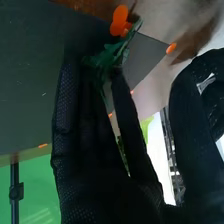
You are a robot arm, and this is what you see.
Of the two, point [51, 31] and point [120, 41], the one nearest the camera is point [51, 31].
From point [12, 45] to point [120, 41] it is 0.10 metres.
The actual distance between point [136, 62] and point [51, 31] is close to 0.11 metres.
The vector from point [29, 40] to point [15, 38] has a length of 0.01 metres.
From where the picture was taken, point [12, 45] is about 0.09 metres away.
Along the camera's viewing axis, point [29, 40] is 0.09 metres out.
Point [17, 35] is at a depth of 0.09 metres.
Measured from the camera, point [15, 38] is 0.09 metres away.
